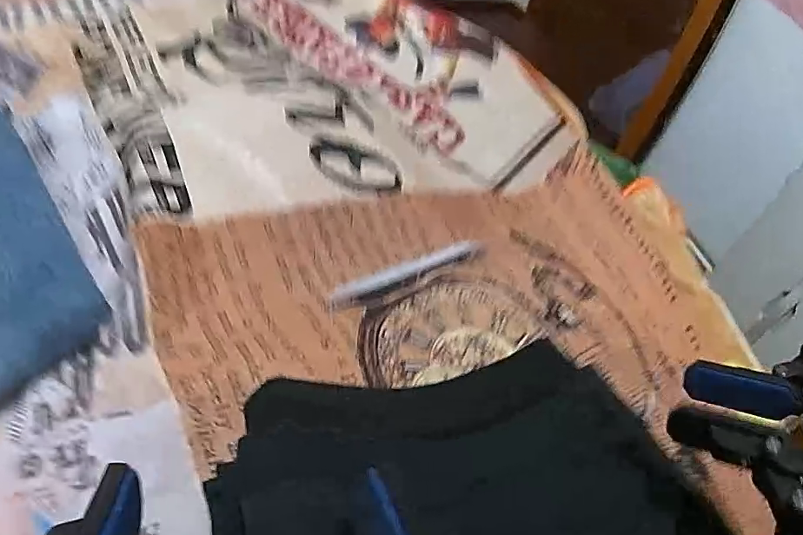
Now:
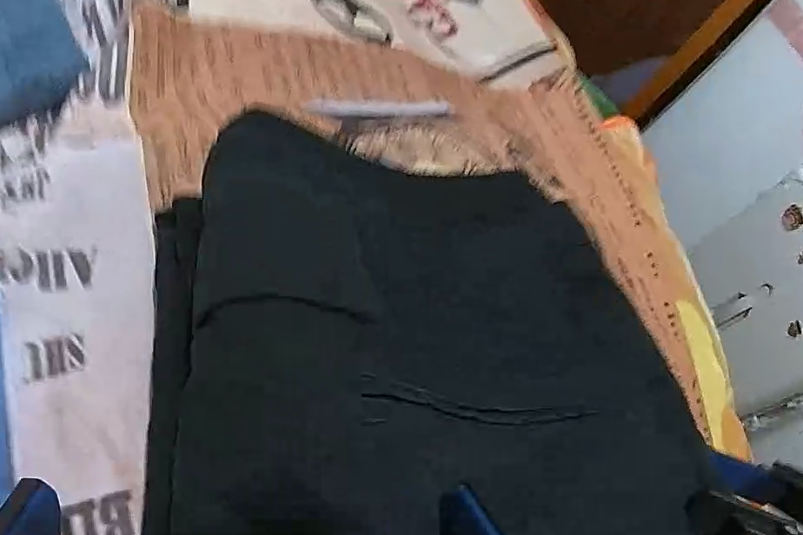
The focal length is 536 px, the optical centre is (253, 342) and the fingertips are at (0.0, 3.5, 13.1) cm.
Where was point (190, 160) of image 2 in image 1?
[225, 403]
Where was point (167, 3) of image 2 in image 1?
[168, 210]
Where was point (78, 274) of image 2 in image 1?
out of view
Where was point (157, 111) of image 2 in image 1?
[184, 350]
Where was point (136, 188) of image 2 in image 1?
[180, 451]
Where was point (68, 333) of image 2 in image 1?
out of view
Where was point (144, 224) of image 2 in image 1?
[195, 490]
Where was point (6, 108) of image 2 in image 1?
[36, 359]
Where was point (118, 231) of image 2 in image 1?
[174, 502]
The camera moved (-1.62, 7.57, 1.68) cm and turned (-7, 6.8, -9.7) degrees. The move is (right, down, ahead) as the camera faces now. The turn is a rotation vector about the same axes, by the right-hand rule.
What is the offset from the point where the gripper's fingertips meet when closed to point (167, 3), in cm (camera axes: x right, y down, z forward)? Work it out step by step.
Match in image 1: (168, 210)
Lens distortion: too large to triangulate
Depth ≈ 25.7 cm
Right of the camera ≈ -4.9 cm
Down from the camera ≈ -19.2 cm
From the fingertips = (right, down, depth) − fingertips = (-4.9, -19.2, 25.7) − (0.0, 3.5, 13.1) = (-4.9, -22.7, 12.6) cm
Would closing now pinch that exact spot? no
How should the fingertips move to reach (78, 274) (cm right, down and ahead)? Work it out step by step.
Match in image 1: out of view, so can't triangulate
Depth ≈ 18.7 cm
Right of the camera ≈ -6.4 cm
Down from the camera ≈ -2.5 cm
From the fingertips = (right, down, depth) − fingertips = (-6.4, -2.5, 18.7) − (0.0, 3.5, 13.1) = (-6.4, -6.0, 5.6) cm
Would closing now pinch that exact spot? no
